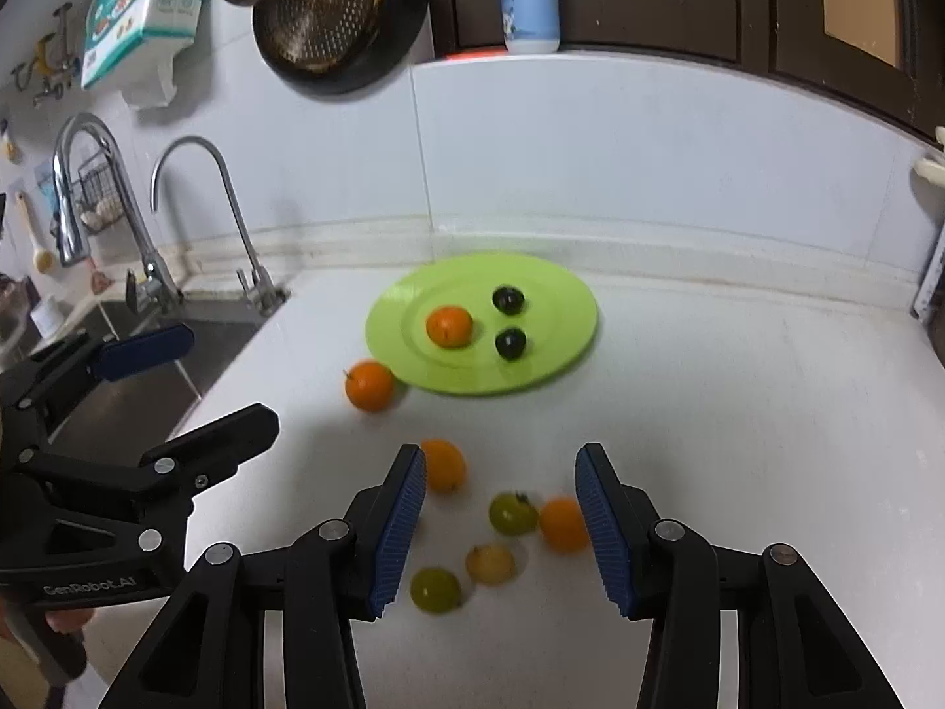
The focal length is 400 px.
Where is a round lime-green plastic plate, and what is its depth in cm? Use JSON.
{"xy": [564, 353], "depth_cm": 32.6}
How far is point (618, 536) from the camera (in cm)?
7.8
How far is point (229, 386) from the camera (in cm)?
34.3
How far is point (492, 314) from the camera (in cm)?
39.5
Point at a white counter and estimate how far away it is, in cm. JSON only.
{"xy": [724, 452], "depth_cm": 25.7}
